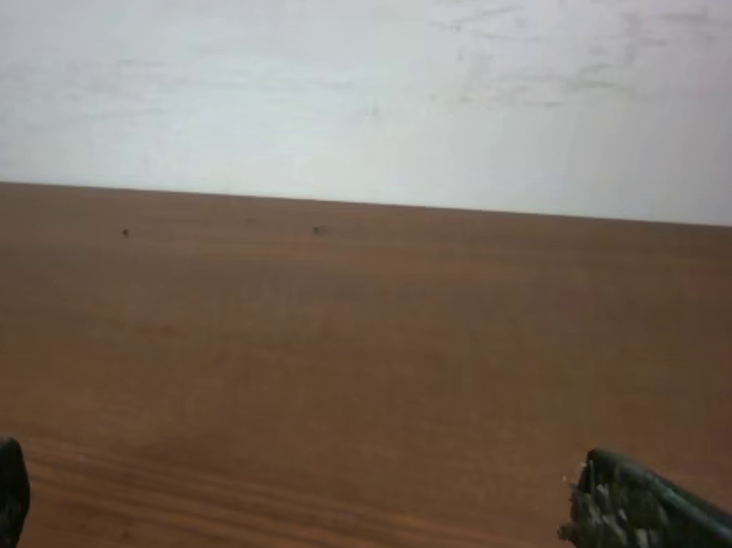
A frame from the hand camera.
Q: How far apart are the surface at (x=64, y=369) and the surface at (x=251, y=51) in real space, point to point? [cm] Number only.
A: 35.9
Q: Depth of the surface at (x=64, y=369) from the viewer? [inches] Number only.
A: 14.6
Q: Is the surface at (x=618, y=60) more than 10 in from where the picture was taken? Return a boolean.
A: True
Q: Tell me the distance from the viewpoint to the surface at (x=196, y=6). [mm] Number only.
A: 547
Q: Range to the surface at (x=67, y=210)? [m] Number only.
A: 0.598
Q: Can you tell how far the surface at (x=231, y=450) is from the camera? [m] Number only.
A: 0.319
